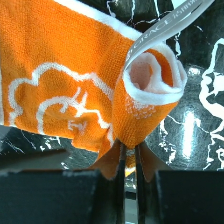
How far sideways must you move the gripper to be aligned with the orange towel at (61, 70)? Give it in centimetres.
left 5.4 centimetres
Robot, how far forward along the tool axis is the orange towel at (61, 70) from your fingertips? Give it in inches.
about 1.4 inches
